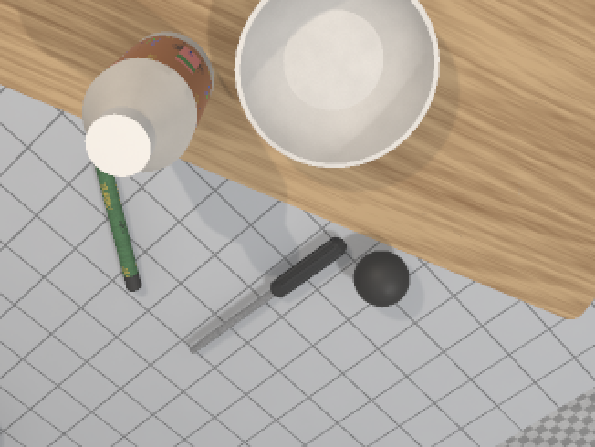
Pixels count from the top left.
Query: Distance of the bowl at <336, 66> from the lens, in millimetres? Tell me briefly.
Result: The depth of the bowl at <336, 66> is 411 millimetres.
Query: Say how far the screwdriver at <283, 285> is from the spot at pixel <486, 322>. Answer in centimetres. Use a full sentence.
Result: Taking depth into account, the screwdriver at <283, 285> and the spot at pixel <486, 322> are 16.1 centimetres apart.
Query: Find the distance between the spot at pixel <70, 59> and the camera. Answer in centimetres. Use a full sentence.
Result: From the lens, the spot at pixel <70, 59> is about 41.1 centimetres away.
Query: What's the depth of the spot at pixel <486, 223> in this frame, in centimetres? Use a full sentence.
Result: The spot at pixel <486, 223> has a depth from the camera of 46.5 centimetres.
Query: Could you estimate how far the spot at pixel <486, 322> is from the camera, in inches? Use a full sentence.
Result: In this image, the depth of the spot at pixel <486, 322> is roughly 19.8 inches.
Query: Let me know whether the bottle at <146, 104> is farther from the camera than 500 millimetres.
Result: nope
